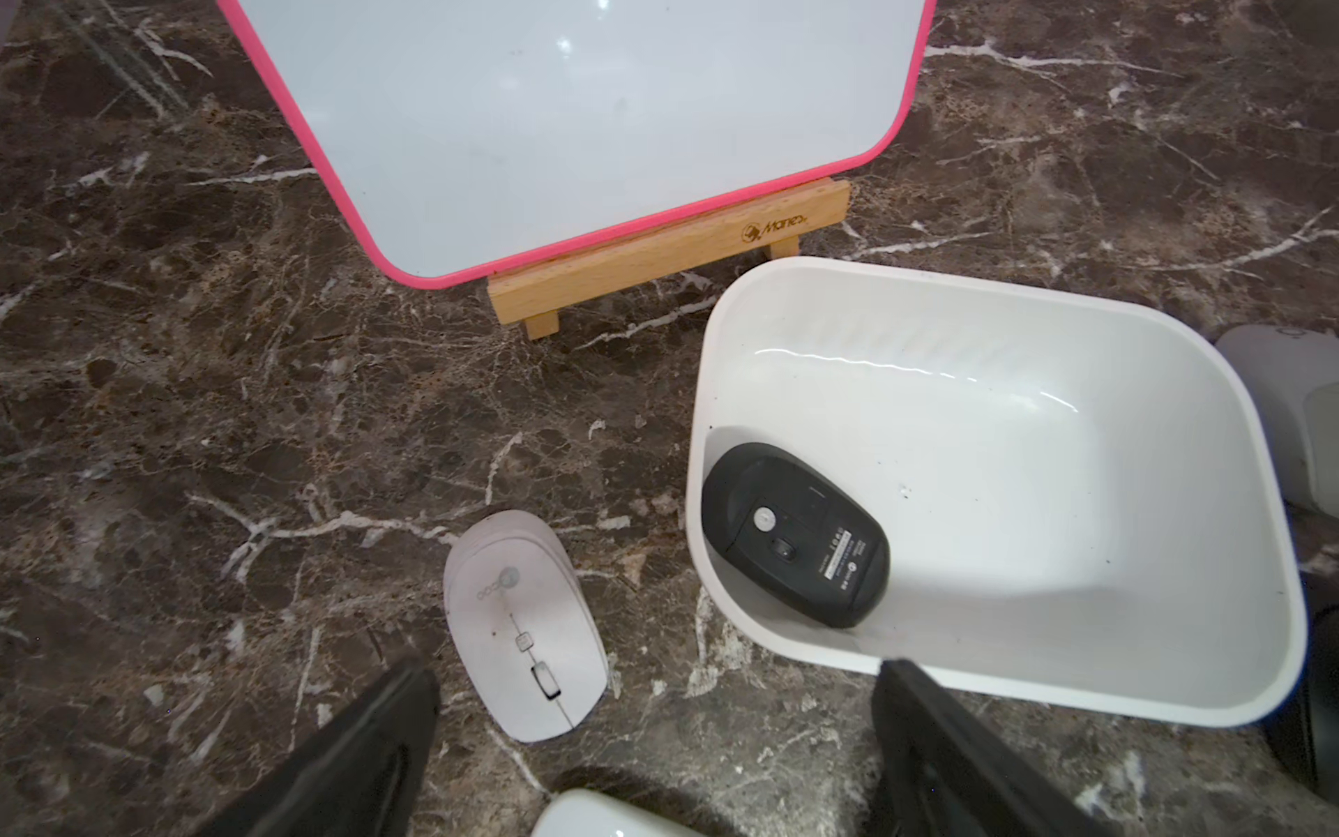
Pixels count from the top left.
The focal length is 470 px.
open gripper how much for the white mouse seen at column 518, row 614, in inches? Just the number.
2.3
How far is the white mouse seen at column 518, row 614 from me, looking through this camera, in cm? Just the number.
20.7
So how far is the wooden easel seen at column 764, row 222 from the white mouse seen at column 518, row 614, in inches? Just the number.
8.3
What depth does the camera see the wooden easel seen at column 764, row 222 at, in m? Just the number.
0.237
